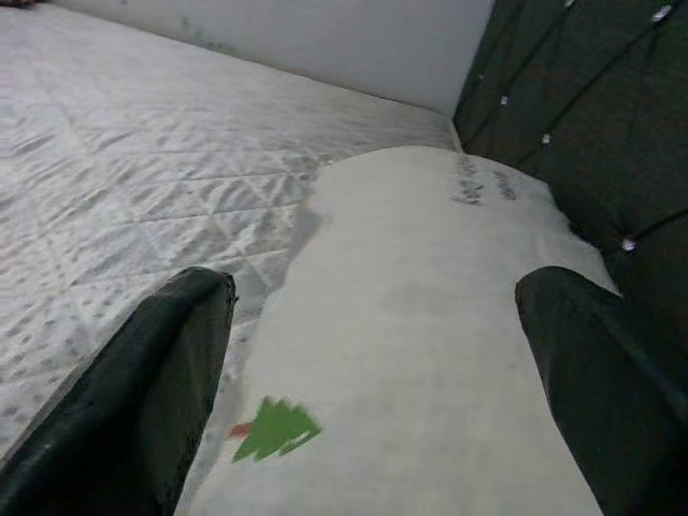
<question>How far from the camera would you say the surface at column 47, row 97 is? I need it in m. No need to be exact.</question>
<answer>0.77 m</answer>
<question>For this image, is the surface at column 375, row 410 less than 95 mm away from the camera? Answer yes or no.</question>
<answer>No</answer>
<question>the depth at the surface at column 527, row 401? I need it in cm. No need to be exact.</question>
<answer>22 cm</answer>
